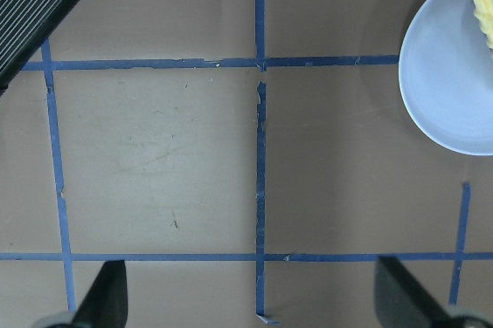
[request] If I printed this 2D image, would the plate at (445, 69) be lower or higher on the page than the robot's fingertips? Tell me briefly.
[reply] In the 2D image, the plate at (445, 69) appears higher than the robot's fingertips.
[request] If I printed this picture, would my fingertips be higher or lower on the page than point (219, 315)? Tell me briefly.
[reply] The fingertips are higher in the picture.
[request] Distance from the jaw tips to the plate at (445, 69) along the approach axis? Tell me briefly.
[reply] Roughly 29.2 cm ahead of the tips.
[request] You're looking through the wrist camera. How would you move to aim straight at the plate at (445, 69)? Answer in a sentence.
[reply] Jog 23.4 cm right and 8.3 cm up.
